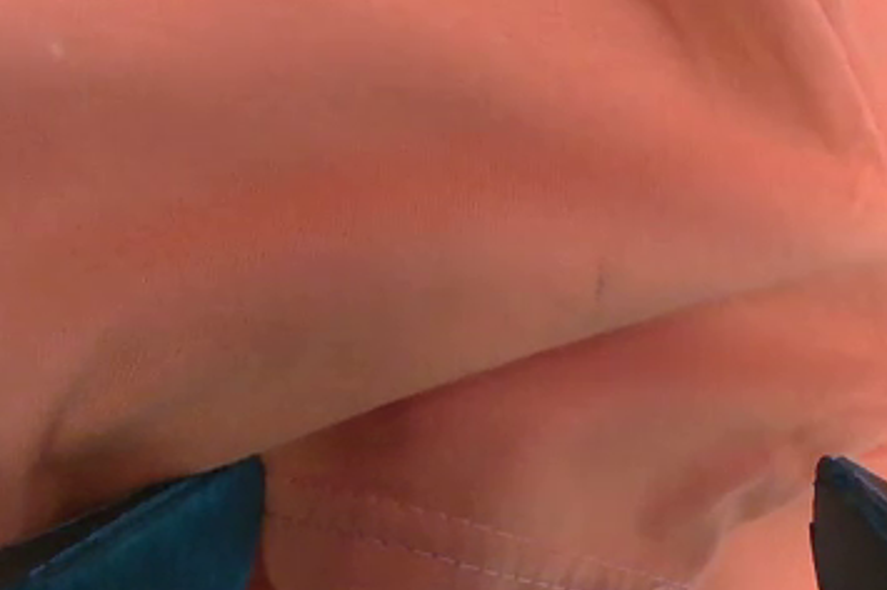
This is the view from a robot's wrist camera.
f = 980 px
The straight-line distance between the gripper tips and the cloth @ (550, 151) is five centimetres.
